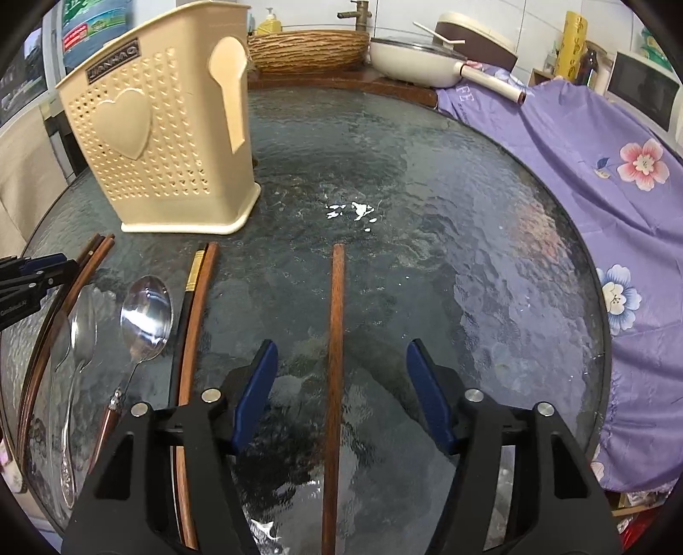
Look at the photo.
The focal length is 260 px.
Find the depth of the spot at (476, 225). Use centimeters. About 20.1 centimeters.
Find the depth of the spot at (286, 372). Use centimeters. About 12.3 centimeters.
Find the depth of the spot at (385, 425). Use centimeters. About 10.9 centimeters.
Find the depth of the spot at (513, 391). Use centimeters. About 11.6 centimeters.
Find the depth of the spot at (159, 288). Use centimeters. About 12.2 centimeters.
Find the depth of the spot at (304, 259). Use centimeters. About 16.8 centimeters.
